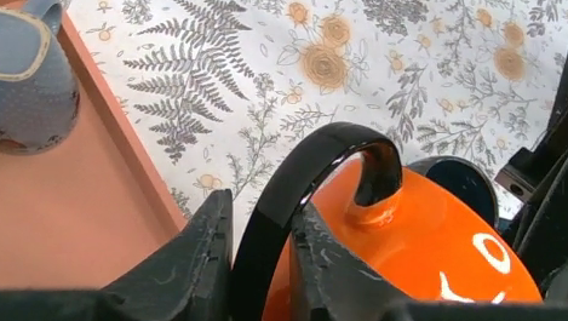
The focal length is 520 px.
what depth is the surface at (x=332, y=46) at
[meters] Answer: About 0.475 meters
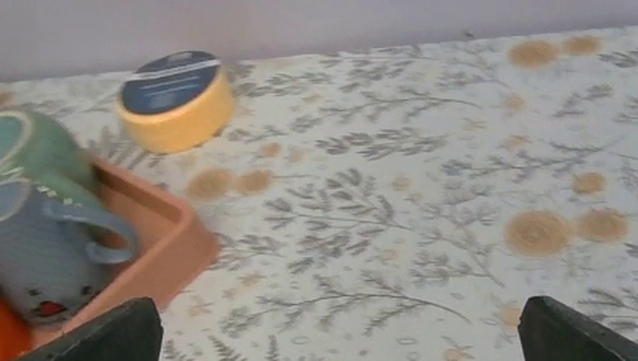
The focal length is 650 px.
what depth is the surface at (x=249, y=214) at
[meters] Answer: About 0.497 meters
